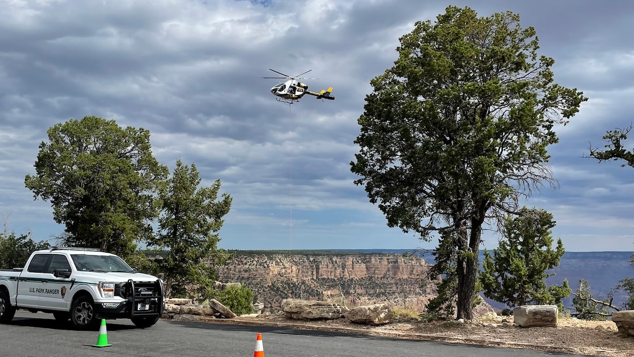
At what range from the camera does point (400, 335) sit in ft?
50.3

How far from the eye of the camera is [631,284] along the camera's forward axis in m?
32.7

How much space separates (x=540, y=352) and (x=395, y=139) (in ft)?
27.1

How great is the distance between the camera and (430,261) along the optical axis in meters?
20.6

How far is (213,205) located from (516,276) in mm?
18143

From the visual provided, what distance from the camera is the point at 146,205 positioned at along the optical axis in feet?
104

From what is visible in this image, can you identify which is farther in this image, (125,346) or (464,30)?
(464,30)

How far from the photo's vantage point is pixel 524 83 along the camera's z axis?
16817mm

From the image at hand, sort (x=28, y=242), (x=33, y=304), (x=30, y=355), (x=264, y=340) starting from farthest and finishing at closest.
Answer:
(x=28, y=242) > (x=33, y=304) > (x=264, y=340) > (x=30, y=355)

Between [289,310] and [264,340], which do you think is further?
[289,310]

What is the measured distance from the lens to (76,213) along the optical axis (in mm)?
30845

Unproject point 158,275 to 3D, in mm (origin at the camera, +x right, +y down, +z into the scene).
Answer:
(-8818, 5387, 32547)

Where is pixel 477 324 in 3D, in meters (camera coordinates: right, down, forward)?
(4.51, 4.10, 16.81)

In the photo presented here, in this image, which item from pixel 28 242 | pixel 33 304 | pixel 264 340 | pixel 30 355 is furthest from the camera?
pixel 28 242

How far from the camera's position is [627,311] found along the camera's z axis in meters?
13.8

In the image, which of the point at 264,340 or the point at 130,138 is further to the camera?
the point at 130,138

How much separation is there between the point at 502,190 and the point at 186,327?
9.73m

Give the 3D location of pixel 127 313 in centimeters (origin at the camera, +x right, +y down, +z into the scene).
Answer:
(-495, 350, 1518)

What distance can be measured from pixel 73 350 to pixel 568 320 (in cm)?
1354

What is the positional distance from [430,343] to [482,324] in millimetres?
3608

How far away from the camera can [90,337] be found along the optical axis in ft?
44.0

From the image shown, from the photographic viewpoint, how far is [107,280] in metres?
15.0

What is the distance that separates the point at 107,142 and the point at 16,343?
20.4 m
